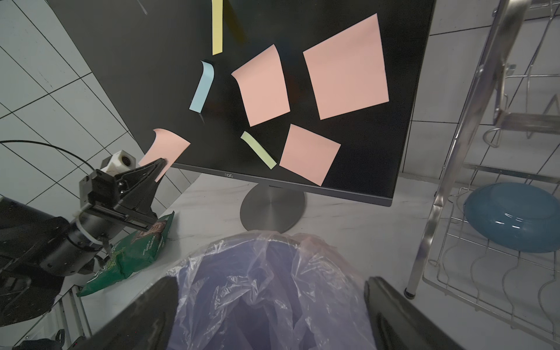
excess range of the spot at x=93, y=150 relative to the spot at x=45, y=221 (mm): 337
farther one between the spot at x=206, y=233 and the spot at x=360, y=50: spot at x=206, y=233
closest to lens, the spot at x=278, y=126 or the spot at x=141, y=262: spot at x=278, y=126
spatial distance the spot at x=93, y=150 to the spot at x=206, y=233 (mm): 424
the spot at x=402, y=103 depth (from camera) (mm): 215
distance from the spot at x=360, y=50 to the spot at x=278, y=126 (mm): 140
